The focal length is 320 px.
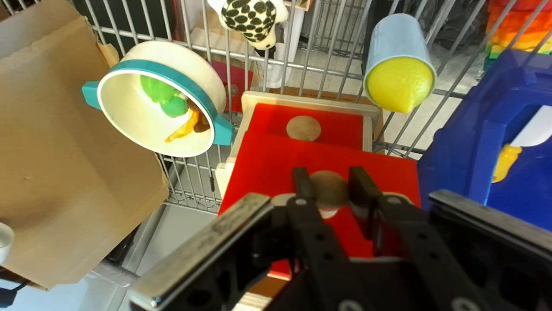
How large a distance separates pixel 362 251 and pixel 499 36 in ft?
2.107

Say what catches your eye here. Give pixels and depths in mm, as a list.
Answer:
- spotted toy (249,17): 239 mm
- cardboard box (65,151): 363 mm
- cream-and-teal pot (159,103): 366 mm

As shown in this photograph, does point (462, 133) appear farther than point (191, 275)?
Yes

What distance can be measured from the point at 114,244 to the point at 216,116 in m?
0.329

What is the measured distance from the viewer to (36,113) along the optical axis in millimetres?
319

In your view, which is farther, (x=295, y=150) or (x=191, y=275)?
(x=295, y=150)

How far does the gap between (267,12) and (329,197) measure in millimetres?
153

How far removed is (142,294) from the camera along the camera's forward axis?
80mm

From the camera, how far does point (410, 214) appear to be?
0.116 meters

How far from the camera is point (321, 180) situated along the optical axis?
16.4cm

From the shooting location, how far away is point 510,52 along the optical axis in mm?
238

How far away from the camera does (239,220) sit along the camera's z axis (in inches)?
4.46

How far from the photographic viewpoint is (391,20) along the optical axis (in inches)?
9.72

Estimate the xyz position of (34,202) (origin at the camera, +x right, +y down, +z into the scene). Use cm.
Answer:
(-27.2, 5.3, 35.8)

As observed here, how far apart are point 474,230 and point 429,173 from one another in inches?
9.22

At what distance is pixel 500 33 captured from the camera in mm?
597

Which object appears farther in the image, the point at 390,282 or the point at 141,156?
the point at 141,156

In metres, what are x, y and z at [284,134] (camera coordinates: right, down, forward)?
(0.009, -0.021, 0.315)
